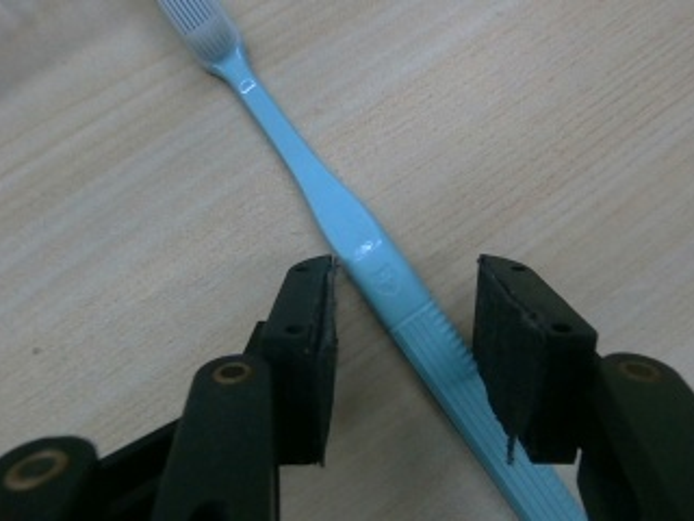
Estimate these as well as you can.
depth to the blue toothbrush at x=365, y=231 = 11 centimetres
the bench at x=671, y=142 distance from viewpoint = 12 centimetres
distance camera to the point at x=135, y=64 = 12 centimetres
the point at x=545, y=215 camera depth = 11 centimetres
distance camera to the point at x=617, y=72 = 12 centimetres
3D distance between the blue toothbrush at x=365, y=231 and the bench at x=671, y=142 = 8 centimetres
